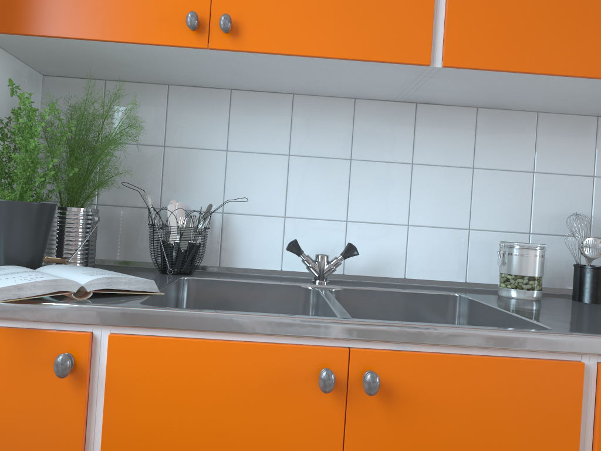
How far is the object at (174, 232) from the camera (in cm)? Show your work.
Edges: (173, 200), (172, 263)
Real size ≈ 18.1 cm
Size in pixels = √((173 − 172)² + (263 − 200)²) = 63 px
Focal length ≈ 520 px
Distance = focal length × real size ÷ size in pixels = 520 × 18.1 ÷ 63 = 149.4 cm
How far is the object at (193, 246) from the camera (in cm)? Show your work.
Edges: (196, 225), (184, 274)
Real size ≈ 13.9 cm
Size in pixels = √((196 − 184)² + (274 − 225)²) = 50 px
Distance = focal length × real size ÷ size in pixels = 520 × 13.9 ÷ 50 = 144.6 cm
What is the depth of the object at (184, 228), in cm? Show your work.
Edges: (180, 201), (180, 270)
Real size ≈ 19.8 cm
Size in pixels = 270 − 201 = 69 px
Distance = focal length × real size ÷ size in pixels = 520 × 19.8 ÷ 69 = 149.2 cm
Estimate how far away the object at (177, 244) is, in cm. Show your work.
Edges: (184, 217), (175, 272)
Real size ≈ 15.5 cm
Size in pixels = √((184 − 175)² + (272 − 217)²) = 56 px
Distance = focal length × real size ÷ size in pixels = 520 × 15.5 ÷ 56 = 143.9 cm
